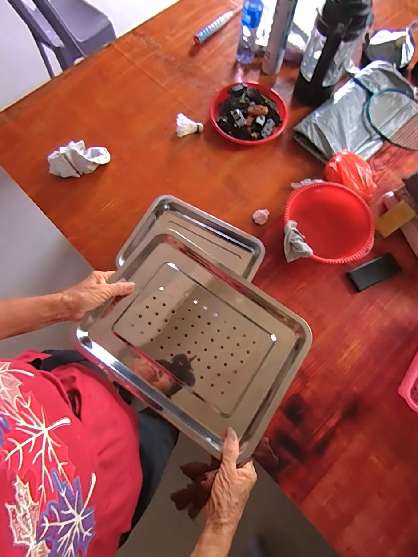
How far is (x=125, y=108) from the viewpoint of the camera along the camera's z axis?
3.133 feet

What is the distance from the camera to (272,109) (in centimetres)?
92.4

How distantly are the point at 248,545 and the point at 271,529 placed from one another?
0.12m

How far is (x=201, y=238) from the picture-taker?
32.14 inches

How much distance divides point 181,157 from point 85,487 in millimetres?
855

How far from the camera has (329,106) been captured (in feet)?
2.99

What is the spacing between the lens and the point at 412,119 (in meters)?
0.93

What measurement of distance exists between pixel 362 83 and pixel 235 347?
1.03 metres

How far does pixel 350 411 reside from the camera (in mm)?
703

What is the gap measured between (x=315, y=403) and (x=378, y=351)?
21.9cm

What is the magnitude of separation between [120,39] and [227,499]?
1391 millimetres

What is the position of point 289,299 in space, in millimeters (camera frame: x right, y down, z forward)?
(223, 56, 776)

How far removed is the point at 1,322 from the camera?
0.39 metres

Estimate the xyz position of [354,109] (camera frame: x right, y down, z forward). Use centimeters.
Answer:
(48.2, -56.1, 92.1)

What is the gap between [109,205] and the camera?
0.84m

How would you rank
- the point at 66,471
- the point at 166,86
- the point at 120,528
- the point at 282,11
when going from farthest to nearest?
the point at 166,86
the point at 282,11
the point at 120,528
the point at 66,471

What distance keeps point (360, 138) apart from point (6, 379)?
109.2 centimetres

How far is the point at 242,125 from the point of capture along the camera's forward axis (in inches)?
34.97

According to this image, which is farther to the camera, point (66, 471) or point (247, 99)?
point (247, 99)

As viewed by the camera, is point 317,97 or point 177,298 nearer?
point 177,298

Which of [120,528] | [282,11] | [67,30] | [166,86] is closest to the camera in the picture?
[120,528]

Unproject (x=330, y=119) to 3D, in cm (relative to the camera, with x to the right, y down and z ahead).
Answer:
(39.5, -51.8, 90.0)

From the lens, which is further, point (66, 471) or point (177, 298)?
point (177, 298)
